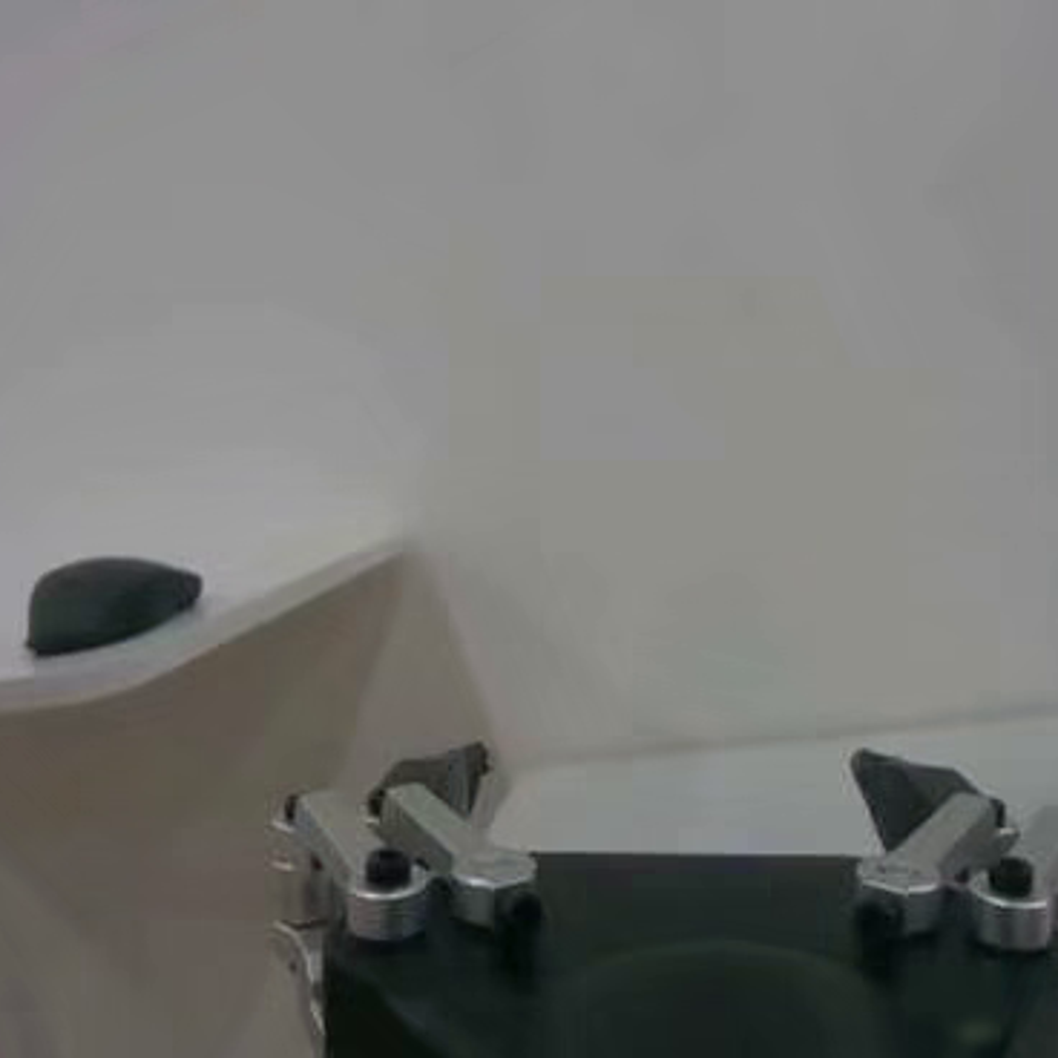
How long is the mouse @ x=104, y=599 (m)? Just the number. 0.095
